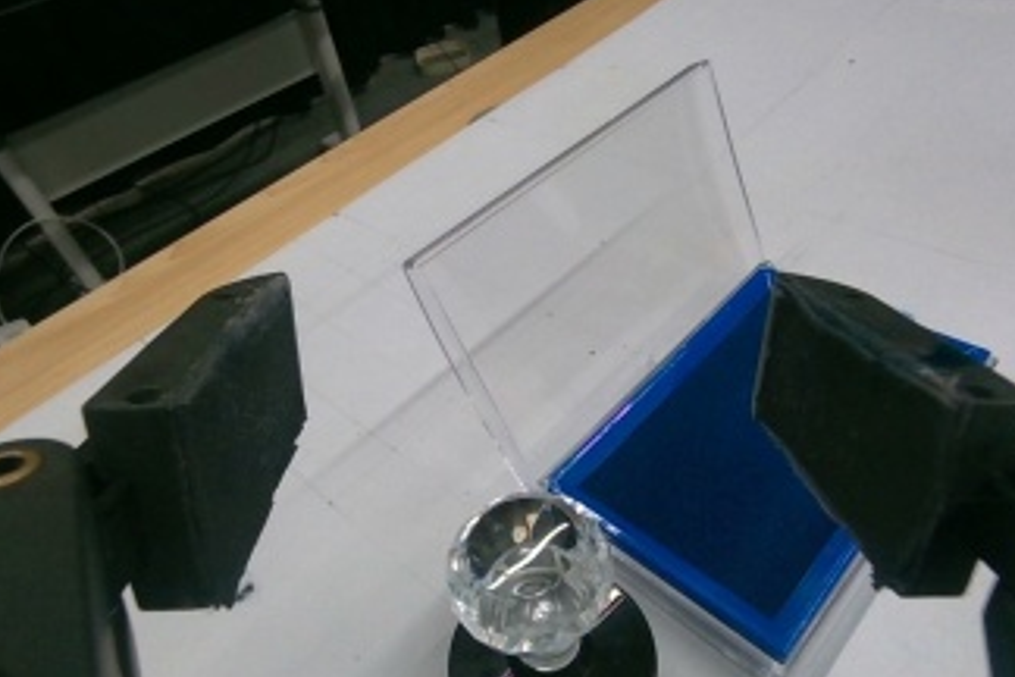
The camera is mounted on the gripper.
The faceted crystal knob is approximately 0.032 m in width.
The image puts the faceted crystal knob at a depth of 0.140 m.
